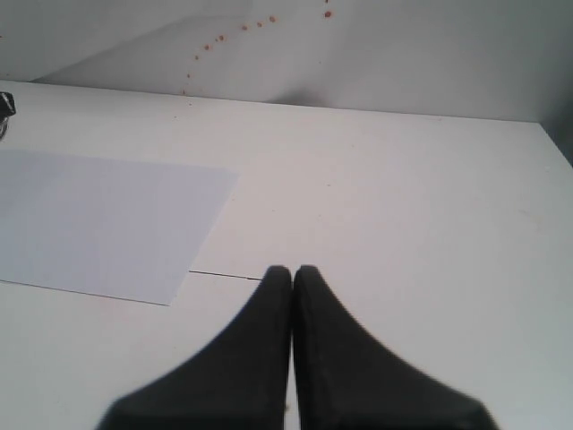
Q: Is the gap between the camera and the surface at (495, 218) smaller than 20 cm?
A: Nope
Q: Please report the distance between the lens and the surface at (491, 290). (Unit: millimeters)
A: Maybe 373 mm.
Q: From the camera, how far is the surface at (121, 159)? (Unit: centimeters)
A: Looks like 53.6 cm.
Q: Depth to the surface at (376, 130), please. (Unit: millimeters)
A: About 634 mm from the camera.
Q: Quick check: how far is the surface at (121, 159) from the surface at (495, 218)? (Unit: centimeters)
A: 42.9 cm
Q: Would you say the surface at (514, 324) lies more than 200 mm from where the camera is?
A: Yep
